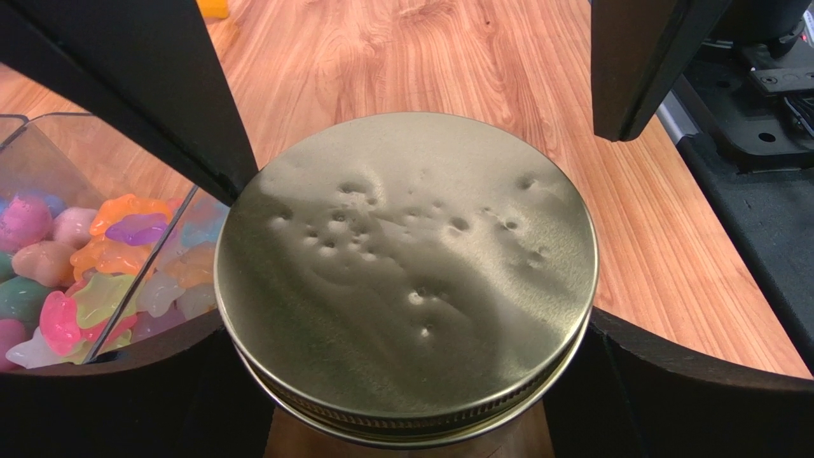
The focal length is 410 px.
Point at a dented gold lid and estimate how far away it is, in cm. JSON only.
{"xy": [406, 277], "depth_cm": 8.1}
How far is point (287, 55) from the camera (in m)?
0.280
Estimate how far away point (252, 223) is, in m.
0.091
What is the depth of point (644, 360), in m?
0.076
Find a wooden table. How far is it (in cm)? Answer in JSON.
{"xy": [430, 57], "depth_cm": 26.1}
